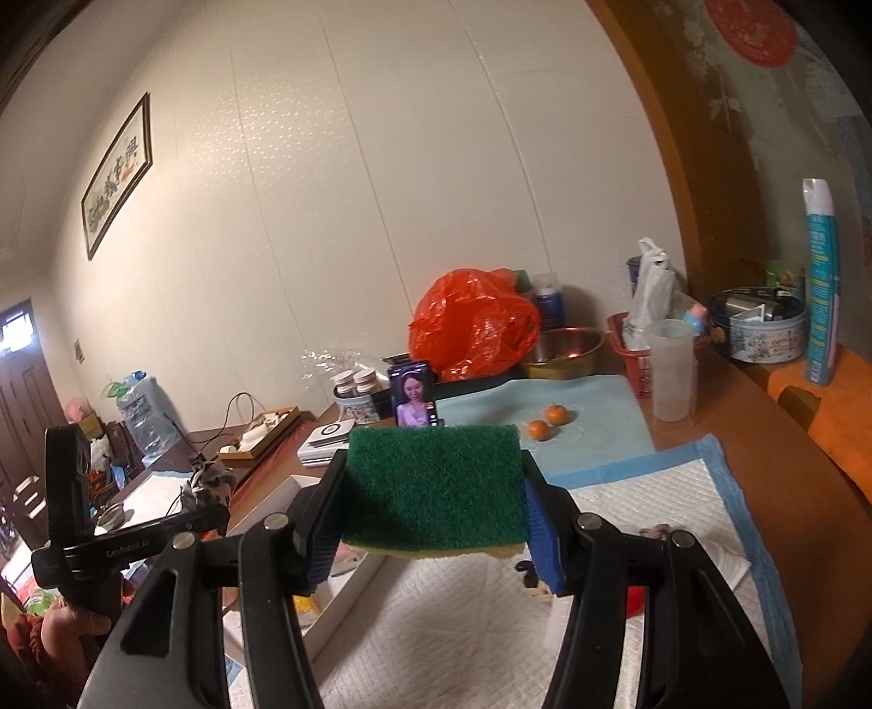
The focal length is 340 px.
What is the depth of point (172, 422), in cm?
136.9
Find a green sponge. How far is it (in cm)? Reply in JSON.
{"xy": [419, 491], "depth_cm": 9.5}
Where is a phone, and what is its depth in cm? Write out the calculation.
Position in the image: (413, 402)
Endpoints: (391, 398), (432, 392)
Size in the image = sqrt((432 - 391)**2 + (398 - 392)**2) = 41 px
Real size ~ 6.9 cm
Distance = focal length * real size / size in the image = 340 * 6.9 / 41 = 57.2 cm
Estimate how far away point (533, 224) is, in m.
0.759
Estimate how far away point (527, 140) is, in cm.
67.2
